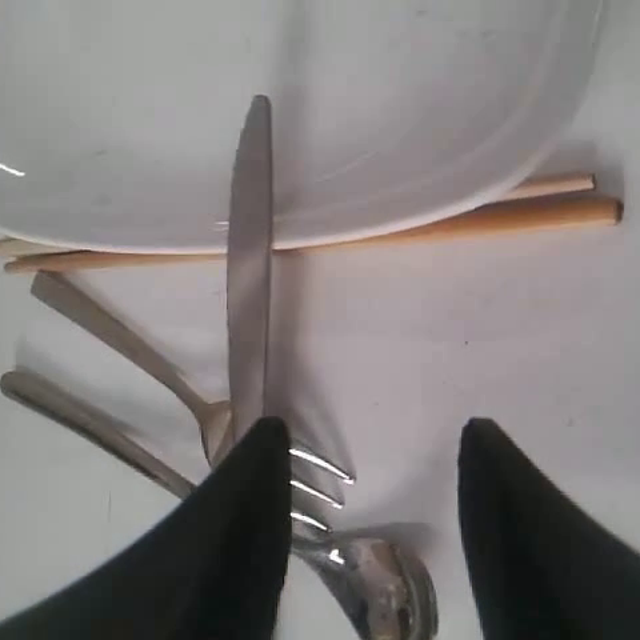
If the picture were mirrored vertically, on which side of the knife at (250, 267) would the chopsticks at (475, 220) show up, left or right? right
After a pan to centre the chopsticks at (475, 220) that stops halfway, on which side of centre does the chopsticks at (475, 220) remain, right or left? right
